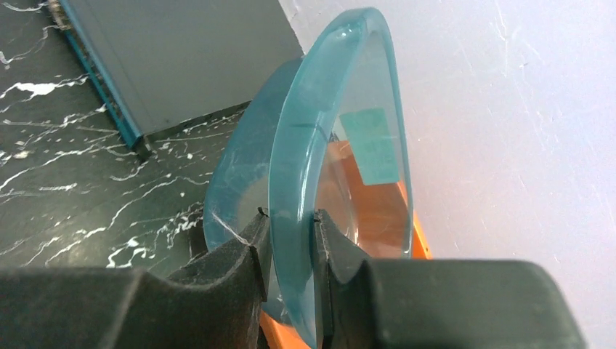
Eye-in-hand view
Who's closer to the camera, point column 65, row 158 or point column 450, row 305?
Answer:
point column 450, row 305
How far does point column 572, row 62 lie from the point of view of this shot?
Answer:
36.0 cm
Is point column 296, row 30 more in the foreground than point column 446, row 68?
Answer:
no
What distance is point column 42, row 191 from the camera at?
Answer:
28.6 cm
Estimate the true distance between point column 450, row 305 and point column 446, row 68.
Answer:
47.6 cm
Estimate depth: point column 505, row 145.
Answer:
43.7 cm
